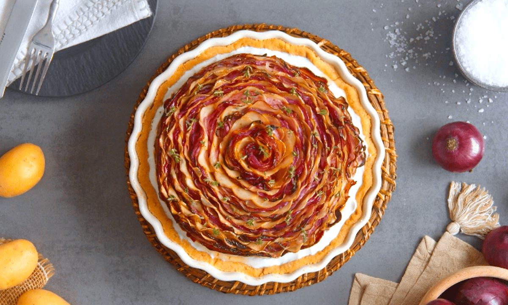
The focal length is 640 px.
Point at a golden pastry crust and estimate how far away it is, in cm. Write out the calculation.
Position in the image: (235, 259)
Endpoints: (168, 237), (338, 74)
Size in the image = sqrt((338 - 168)^2 + (237 - 74)^2) = 236 px
True size ≈ 24.5 cm
Distance from the camera = focal length * true size / size in the image = 640 * 24.5 / 236 = 66.4 cm
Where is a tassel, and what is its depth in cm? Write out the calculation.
Position in the image: (470, 210)
Endpoints: (451, 182), (487, 234)
Size in the image = sqrt((487 - 451)^2 + (234 - 182)^2) = 63 px
True size ≈ 7.8 cm
Distance from the camera = focal length * true size / size in the image = 640 * 7.8 / 63 = 79.2 cm
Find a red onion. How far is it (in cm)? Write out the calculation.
Position in the image: (457, 147)
Endpoints: (432, 149), (484, 144)
Size in the image = sqrt((484 - 432)^2 + (149 - 144)^2) = 52 px
True size ≈ 6.4 cm
Distance from the camera = focal length * true size / size in the image = 640 * 6.4 / 52 = 78.8 cm
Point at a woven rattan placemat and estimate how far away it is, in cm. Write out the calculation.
Position in the image: (361, 233)
Endpoints: (201, 284), (361, 66)
Size in the image = sqrt((361 - 201)^2 + (284 - 66)^2) = 270 px
True size ≈ 30.5 cm
Distance from the camera = focal length * true size / size in the image = 640 * 30.5 / 270 = 72.3 cm
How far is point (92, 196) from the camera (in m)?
0.80
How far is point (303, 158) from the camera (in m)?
0.60
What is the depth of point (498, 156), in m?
0.81
